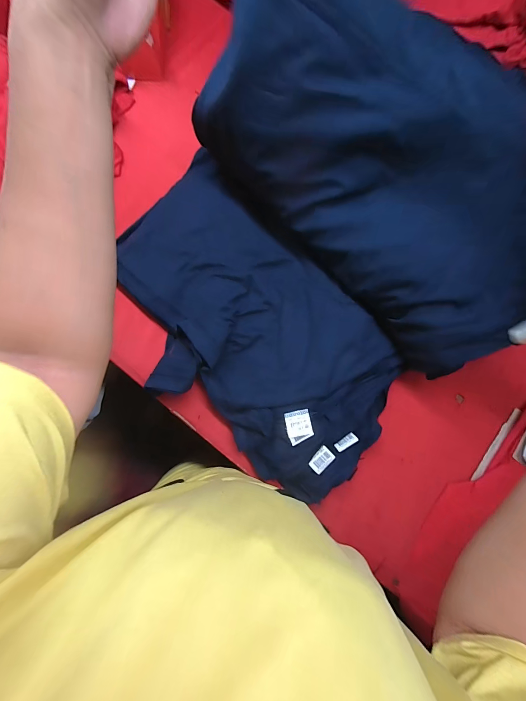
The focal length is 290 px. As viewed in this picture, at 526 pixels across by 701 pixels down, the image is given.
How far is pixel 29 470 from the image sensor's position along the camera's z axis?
162 mm

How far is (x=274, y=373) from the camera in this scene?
15.94 inches

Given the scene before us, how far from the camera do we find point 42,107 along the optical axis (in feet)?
0.526

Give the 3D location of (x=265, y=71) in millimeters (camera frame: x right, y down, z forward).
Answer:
(2, -276, 279)

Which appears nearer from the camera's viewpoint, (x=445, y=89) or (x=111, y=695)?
(x=111, y=695)

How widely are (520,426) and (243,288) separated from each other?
466 mm

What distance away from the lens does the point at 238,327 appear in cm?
41.3

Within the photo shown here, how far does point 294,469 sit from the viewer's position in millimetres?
393

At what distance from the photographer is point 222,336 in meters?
0.398

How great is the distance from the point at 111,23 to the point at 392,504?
0.570 metres

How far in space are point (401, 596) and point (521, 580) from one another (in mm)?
210

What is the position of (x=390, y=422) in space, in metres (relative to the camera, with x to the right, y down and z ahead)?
(0.197, 0.111, 0.446)

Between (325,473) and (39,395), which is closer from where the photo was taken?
(39,395)

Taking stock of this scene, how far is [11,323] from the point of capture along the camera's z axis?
0.183 m

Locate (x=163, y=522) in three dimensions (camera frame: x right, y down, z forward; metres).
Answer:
(-0.073, 0.125, 0.210)

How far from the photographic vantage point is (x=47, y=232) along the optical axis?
0.178 m

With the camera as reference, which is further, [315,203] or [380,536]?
[380,536]

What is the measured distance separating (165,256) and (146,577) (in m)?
0.400

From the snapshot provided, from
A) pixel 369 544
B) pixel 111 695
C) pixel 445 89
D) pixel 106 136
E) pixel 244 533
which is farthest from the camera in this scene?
pixel 369 544

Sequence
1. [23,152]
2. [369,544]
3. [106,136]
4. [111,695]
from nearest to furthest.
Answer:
[111,695] < [23,152] < [106,136] < [369,544]

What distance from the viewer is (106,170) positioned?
198 mm

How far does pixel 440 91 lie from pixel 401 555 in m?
0.550

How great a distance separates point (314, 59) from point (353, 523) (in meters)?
0.542
